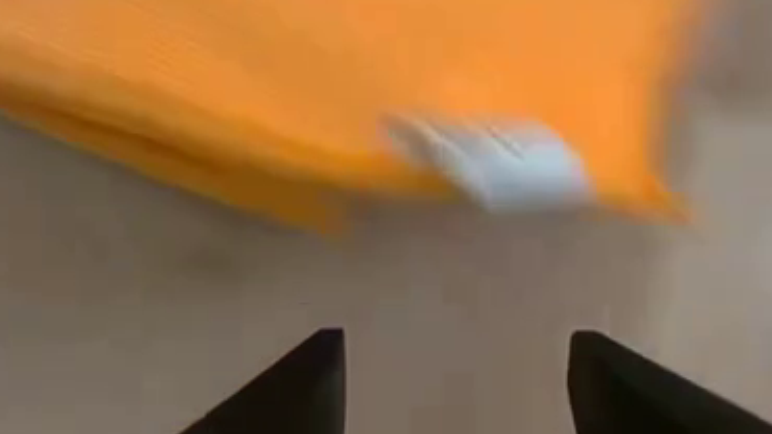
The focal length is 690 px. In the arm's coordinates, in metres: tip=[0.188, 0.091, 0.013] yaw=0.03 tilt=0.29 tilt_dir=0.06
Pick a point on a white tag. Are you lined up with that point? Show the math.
White tag: at (493, 163)
Going straight down, the gripper lands at: (410, 279)
Offset right in the picture ~ 0.010 m
Offset up in the picture ~ 0.028 m
Picture right, in the arm's axes = (cos(yaw), sin(yaw)) = (cos(0.03), sin(0.03)) = (1.000, 0.030)
Picture up, in the arm's axes = (-sin(yaw), cos(yaw)) = (-0.030, 1.000)
Move = offset right * picture right + offset up * picture up = 0.010 * (1.000, 0.030) + 0.028 * (-0.030, 1.000) = (0.009, 0.028) m
New position = tip + move = (0.188, 0.091) + (0.009, 0.028) = (0.197, 0.119) m
Distance to move = sqrt(0.009**2 + 0.028**2) = 0.029 m
Lined up (within 0.02 m)? 0.029 >= 0.02, so no
